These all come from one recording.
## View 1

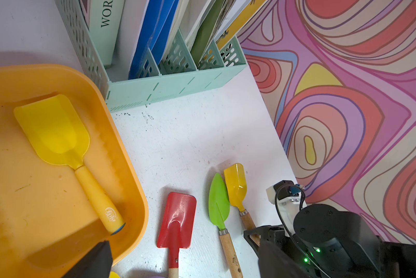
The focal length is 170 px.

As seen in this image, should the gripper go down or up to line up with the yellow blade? up
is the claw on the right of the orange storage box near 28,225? Yes
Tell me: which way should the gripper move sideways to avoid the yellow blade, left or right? right
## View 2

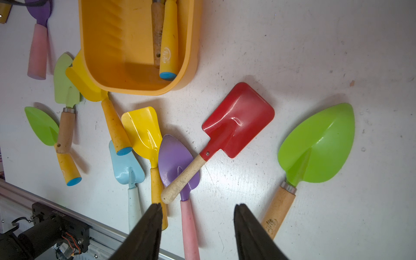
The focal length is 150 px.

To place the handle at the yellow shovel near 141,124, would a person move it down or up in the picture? down
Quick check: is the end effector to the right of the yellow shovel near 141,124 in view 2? Yes
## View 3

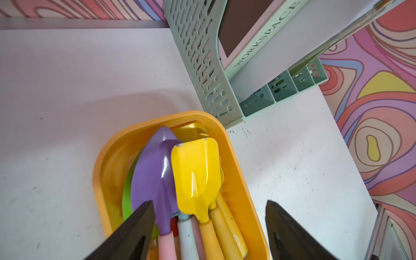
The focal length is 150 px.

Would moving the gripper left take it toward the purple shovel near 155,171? Yes
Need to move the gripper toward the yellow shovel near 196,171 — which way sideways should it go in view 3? left
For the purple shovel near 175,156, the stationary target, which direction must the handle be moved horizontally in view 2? right
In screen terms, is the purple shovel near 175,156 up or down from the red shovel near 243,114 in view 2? down
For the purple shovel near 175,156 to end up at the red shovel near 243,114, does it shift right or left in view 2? right
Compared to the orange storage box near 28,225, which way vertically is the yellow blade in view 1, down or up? up
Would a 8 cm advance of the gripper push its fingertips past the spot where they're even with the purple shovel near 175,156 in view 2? No
